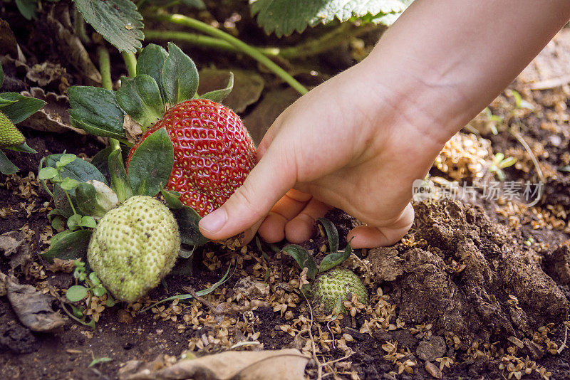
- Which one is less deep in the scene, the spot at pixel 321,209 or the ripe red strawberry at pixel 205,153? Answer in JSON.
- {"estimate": "ripe red strawberry at pixel 205,153"}
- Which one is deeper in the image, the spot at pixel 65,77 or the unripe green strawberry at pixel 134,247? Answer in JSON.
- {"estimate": "spot at pixel 65,77"}
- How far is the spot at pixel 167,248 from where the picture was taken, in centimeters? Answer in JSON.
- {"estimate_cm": 24}
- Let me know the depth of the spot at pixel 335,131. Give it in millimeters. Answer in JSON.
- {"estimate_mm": 263}
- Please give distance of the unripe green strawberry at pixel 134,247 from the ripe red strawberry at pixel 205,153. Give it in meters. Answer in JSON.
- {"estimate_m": 0.05}
